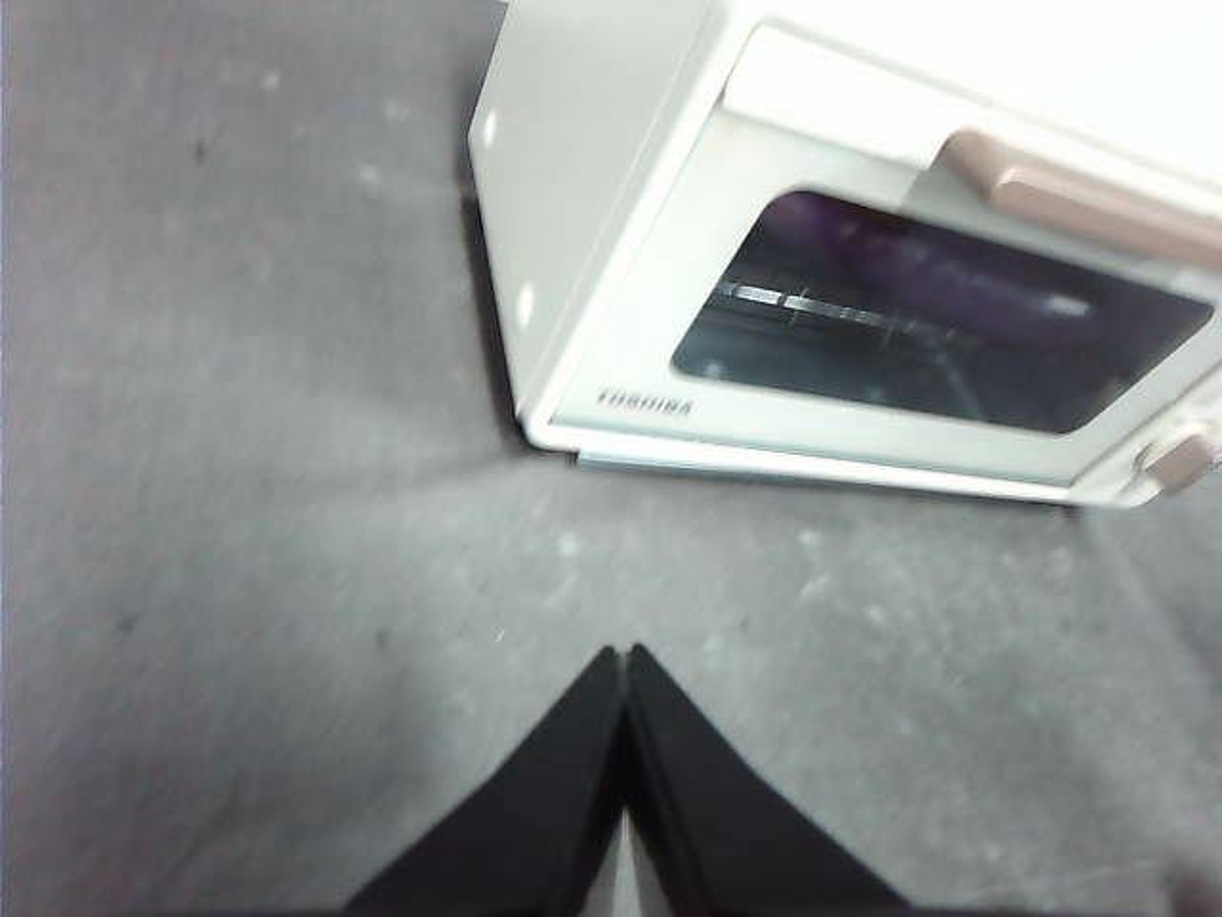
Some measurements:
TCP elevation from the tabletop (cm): 16.5
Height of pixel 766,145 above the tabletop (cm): 16.9
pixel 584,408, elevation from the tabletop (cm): 4.7
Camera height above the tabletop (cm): 26.7
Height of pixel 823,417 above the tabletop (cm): 6.0
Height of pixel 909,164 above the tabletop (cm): 17.7
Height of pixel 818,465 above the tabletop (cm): 3.2
